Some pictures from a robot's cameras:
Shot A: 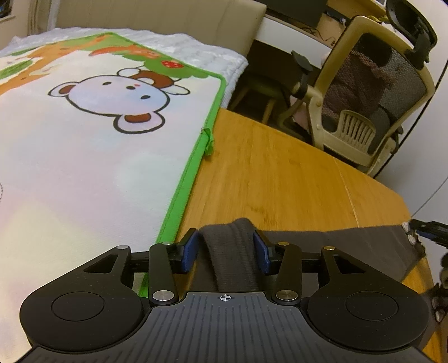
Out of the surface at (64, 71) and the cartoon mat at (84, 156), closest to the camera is the cartoon mat at (84, 156).
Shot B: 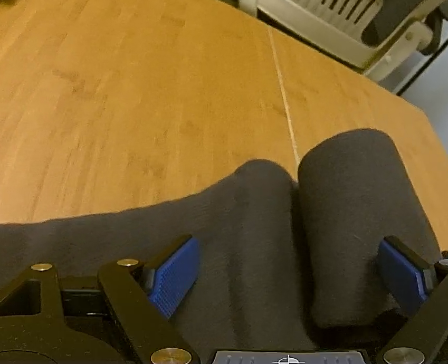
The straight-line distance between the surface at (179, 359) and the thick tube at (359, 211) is eleven centimetres.
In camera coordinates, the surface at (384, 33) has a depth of eighty-one centimetres.
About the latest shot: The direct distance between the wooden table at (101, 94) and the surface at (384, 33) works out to seventy-eight centimetres.
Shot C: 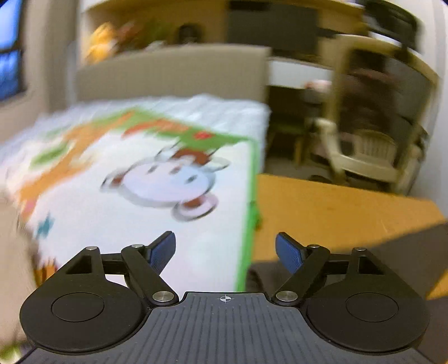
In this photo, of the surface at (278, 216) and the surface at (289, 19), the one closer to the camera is the surface at (278, 216).
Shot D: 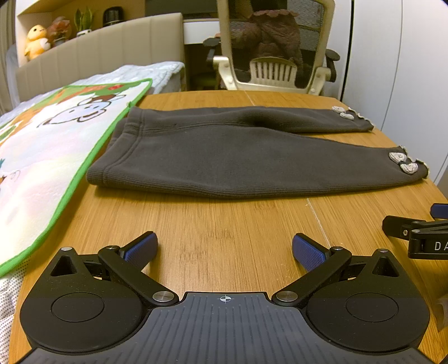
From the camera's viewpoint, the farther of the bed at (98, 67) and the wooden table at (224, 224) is the bed.
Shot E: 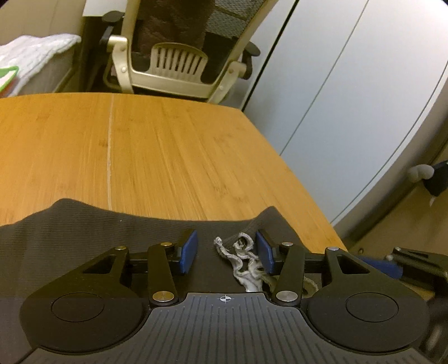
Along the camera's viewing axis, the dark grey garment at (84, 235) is thirteen centimetres out.
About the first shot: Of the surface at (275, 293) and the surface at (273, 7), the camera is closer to the surface at (275, 293).
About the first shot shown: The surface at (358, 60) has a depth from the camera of fifty-four centimetres.
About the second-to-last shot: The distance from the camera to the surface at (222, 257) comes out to sixteen centimetres.
